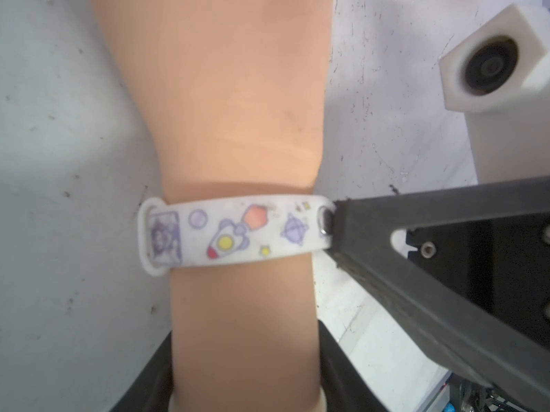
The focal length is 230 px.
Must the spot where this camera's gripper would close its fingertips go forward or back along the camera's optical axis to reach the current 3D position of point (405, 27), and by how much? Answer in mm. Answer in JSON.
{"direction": "forward", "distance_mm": 84}

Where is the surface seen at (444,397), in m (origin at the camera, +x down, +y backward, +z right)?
(0.200, -0.282, 0.187)

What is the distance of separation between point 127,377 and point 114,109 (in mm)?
97

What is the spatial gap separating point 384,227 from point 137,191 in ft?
0.277

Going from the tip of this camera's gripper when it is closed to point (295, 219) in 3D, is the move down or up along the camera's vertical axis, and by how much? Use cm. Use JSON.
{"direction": "up", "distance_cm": 4.6}

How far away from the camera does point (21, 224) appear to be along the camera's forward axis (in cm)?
6.4

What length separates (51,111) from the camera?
0.215 feet

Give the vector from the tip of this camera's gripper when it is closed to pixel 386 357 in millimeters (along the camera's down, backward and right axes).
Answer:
(68, -108, 101)

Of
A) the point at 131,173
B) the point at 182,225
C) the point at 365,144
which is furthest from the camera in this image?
the point at 365,144

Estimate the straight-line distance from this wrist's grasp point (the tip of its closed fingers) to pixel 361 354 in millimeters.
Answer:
126

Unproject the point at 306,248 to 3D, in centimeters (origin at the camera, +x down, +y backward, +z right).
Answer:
(1.1, -6.4, 0.8)

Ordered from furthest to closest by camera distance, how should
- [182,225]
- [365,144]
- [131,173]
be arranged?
[365,144] > [131,173] > [182,225]

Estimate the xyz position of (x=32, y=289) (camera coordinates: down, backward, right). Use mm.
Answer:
(26, -67, -79)

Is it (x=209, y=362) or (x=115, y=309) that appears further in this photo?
(x=115, y=309)

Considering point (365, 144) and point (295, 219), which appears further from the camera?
point (365, 144)

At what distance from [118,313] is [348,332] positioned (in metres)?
0.148

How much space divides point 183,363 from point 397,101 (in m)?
0.201

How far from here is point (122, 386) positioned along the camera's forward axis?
8.6 centimetres

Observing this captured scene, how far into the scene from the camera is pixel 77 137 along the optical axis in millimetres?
70

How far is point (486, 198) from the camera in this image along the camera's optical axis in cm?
7.4

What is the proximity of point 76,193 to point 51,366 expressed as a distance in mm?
56

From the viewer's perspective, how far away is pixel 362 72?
0.506ft

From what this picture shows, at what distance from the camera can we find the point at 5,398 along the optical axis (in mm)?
66

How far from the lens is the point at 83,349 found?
78 millimetres

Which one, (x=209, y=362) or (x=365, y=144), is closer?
(x=209, y=362)

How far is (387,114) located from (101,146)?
0.178m

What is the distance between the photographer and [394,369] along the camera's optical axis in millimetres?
214
